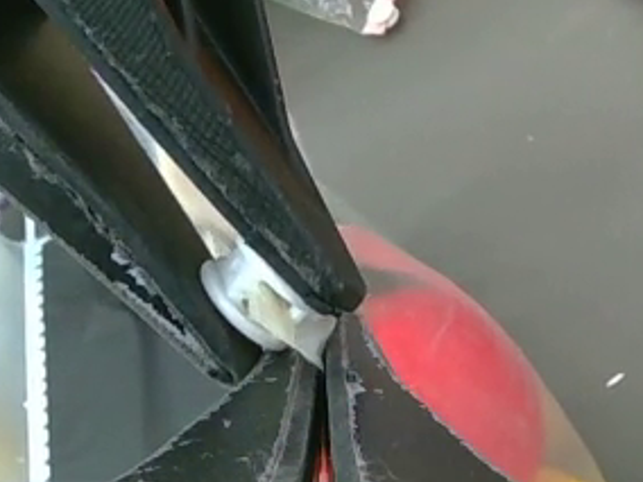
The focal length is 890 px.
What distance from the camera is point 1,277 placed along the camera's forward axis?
1.930 feet

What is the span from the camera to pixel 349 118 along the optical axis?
0.522 m

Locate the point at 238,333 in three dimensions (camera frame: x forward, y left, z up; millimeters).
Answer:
(116, 11, -12)

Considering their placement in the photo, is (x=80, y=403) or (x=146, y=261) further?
(x=80, y=403)

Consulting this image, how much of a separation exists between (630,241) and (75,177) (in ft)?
1.110

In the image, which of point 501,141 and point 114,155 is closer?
point 114,155

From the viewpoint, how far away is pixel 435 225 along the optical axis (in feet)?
1.483

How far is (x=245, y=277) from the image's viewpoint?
4.43 inches

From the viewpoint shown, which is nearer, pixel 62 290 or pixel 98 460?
pixel 98 460

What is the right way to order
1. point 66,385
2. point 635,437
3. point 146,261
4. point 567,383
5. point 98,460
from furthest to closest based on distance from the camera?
point 66,385
point 98,460
point 567,383
point 635,437
point 146,261

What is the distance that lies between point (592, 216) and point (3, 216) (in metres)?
0.404

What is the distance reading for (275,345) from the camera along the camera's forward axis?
11.6 cm

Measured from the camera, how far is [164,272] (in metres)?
0.110

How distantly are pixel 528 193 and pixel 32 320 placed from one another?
30.5cm

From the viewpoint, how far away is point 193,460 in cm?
8.5

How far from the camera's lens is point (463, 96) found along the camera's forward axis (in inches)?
19.37

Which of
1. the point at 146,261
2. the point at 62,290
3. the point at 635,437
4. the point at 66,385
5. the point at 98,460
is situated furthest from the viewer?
the point at 62,290

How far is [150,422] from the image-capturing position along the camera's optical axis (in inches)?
18.01

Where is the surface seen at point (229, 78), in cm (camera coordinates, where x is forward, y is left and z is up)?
(12.5, 1.3, 2.3)

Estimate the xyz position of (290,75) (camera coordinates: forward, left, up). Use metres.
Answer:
(0.570, 0.019, 0.107)

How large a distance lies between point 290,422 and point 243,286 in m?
0.023

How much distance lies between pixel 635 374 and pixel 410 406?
11.47 inches

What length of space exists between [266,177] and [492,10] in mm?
445
